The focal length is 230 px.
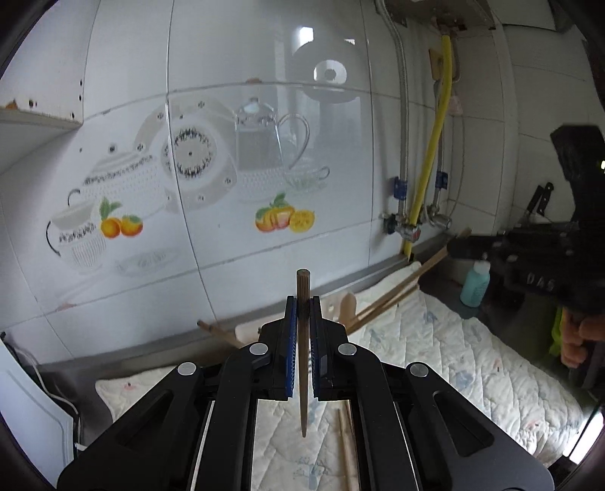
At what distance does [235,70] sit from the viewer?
0.236m

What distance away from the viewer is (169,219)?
0.272 metres

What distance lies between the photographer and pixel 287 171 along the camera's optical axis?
0.330 metres

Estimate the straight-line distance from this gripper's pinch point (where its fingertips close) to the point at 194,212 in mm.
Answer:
227

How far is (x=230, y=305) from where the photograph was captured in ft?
1.203

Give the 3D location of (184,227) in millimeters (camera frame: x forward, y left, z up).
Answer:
(286, 162, 23)

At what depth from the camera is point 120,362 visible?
267 mm

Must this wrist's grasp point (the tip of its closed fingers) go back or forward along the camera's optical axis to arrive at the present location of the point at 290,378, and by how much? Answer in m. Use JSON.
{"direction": "back", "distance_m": 0.060}

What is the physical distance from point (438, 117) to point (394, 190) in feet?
0.583

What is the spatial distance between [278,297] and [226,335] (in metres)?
0.175

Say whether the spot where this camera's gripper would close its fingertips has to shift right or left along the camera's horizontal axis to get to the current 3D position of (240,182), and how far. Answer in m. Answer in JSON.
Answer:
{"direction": "left", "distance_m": 0.087}

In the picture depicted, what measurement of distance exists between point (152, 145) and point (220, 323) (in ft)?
0.972

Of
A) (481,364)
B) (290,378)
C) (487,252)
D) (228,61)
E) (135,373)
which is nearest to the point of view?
(290,378)

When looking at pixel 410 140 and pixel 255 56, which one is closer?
pixel 255 56

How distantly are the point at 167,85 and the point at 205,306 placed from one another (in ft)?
1.085

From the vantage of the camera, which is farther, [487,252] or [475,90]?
[475,90]

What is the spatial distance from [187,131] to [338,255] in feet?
1.094

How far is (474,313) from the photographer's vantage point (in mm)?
469

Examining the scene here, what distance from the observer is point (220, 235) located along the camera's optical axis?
1.039 ft

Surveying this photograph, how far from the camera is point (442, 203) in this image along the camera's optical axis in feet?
1.880

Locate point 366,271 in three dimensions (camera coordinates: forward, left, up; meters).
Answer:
(0.487, -0.133, -0.058)

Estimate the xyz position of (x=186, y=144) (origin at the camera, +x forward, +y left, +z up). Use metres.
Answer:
(0.248, 0.149, 0.126)

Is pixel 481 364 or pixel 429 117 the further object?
pixel 429 117

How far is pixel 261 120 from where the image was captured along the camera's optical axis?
28.3 centimetres

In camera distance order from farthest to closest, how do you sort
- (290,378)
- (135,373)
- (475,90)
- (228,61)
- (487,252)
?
(475,90) → (135,373) → (228,61) → (487,252) → (290,378)

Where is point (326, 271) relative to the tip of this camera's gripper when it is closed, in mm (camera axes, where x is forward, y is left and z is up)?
(312, -43, -17)

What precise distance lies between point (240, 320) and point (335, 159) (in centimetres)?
31.4
